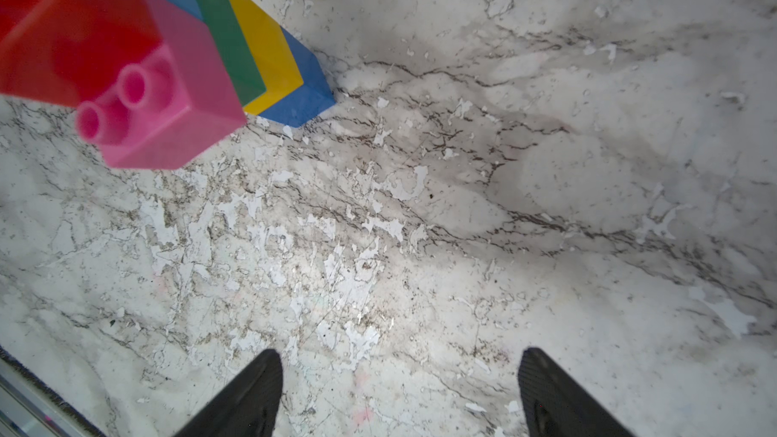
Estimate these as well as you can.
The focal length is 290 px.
What distance separates the pink block seen at (172, 61) from the camera (inches)? Number only.
2.6
distance left right from fingers to the pink block seen at (172, 61) (inches)? Number only. Use signs: + is right.
-2.1
